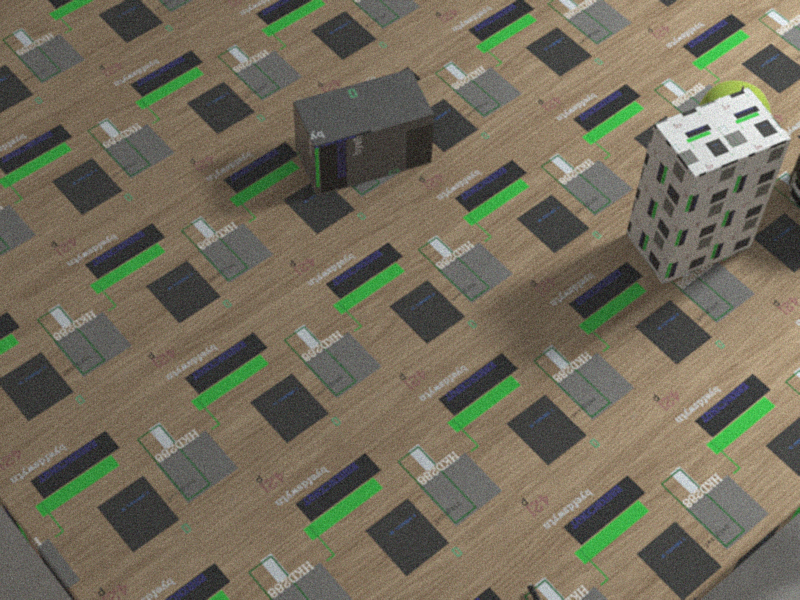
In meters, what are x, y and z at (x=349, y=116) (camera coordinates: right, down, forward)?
(-0.048, -0.173, 1.373)

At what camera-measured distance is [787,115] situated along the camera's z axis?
148.4 centimetres

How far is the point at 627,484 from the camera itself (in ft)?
4.088

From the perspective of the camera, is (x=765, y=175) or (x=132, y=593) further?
(x=765, y=175)

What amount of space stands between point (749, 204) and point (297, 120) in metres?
0.429

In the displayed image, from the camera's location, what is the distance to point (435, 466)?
1252 millimetres

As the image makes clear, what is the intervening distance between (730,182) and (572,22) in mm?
359

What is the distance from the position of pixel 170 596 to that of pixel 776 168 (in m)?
0.639

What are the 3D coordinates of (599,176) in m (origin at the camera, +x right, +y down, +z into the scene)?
(0.197, -0.122, 1.434)

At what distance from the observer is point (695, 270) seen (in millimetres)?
1372

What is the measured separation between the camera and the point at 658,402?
1.292m

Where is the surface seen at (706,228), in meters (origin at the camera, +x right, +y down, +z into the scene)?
(0.277, -0.065, 1.314)

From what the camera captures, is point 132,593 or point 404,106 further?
point 404,106

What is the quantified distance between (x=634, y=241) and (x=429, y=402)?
10.39 inches

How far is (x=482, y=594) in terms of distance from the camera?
1187mm

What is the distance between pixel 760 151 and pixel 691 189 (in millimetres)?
69

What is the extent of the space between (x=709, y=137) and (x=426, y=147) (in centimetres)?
29.0

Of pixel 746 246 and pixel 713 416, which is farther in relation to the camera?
pixel 746 246

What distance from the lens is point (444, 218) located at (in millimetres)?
1401

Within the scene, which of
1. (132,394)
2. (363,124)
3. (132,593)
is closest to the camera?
(132,593)

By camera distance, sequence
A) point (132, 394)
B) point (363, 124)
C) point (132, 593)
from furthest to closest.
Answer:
point (363, 124), point (132, 394), point (132, 593)

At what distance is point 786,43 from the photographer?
1541 millimetres

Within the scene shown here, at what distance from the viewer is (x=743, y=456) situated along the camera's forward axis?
1264mm
